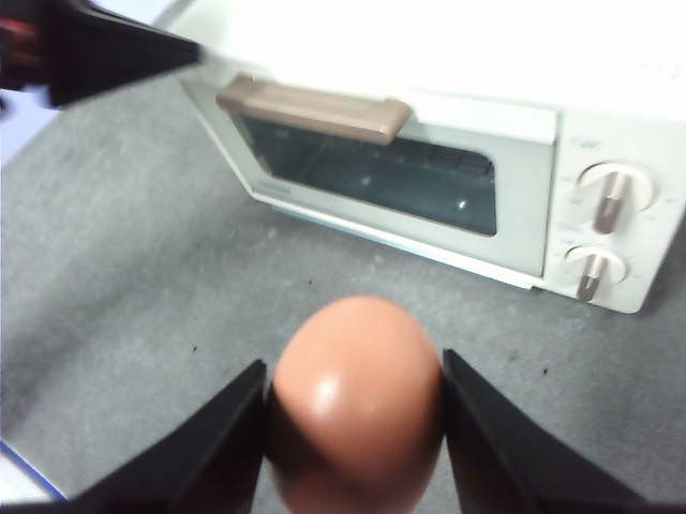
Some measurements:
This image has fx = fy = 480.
Between the point at (227, 450) and the point at (250, 193), how far is it (metres)?

0.432 m

Between the point at (528, 302) and the point at (129, 100), how far is it (metres)?

0.645 m

Between the point at (610, 135) and the point at (202, 331), how far is it (metres)?

0.375 m

I want to know how far the point at (129, 100) is from the camera. Give it in metres.

0.730 m

From where this photo was taken, how far away is the point at (202, 331) (metres)?

0.462 m

For this image, is the point at (250, 193) less than 0.2 m away from the camera?

no

Which is closer to where the photo was taken from, the point at (610, 135) or the point at (438, 467)?

the point at (610, 135)

